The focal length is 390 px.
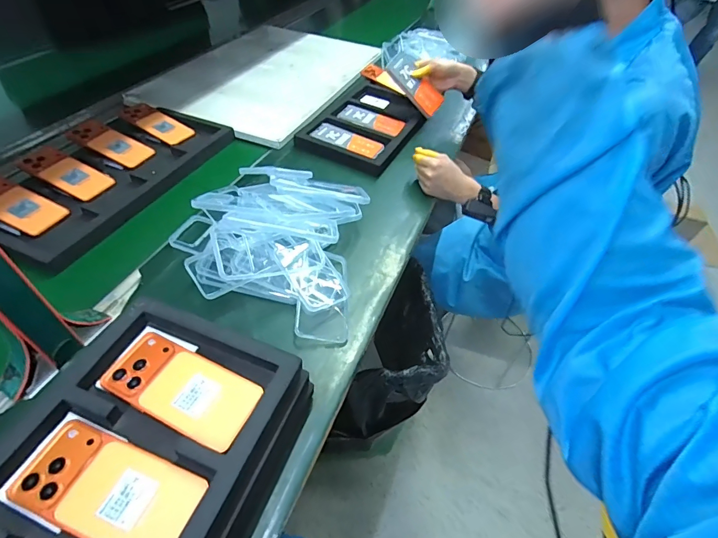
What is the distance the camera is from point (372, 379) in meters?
0.708

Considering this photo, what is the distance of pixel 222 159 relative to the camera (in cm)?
89.2

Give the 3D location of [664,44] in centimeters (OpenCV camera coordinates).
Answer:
(48.1, -35.4, 61.4)

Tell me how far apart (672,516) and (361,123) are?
3.171 ft

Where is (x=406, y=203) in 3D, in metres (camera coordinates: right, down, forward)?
(0.101, -0.140, 0.830)

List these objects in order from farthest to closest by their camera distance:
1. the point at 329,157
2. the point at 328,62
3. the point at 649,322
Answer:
1. the point at 328,62
2. the point at 329,157
3. the point at 649,322

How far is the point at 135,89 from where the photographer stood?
3.368 ft

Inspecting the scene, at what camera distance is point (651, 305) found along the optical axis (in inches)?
9.91

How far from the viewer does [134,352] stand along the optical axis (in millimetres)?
440

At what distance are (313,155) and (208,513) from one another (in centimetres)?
73.9

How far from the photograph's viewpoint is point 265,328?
1.841 ft

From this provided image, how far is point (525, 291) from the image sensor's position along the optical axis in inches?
12.33

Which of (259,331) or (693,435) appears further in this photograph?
(259,331)

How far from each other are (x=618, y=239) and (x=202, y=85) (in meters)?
1.164

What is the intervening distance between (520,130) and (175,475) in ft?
1.386

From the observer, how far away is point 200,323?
47.2 cm

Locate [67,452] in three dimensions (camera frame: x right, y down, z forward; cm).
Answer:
(-27.7, 17.5, 37.1)

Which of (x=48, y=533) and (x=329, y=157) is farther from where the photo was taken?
(x=329, y=157)

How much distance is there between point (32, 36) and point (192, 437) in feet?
5.426

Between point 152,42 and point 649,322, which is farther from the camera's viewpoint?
point 152,42

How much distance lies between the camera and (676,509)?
0.609 feet

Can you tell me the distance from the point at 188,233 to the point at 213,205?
0.397 feet

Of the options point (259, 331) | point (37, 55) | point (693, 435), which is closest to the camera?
point (693, 435)
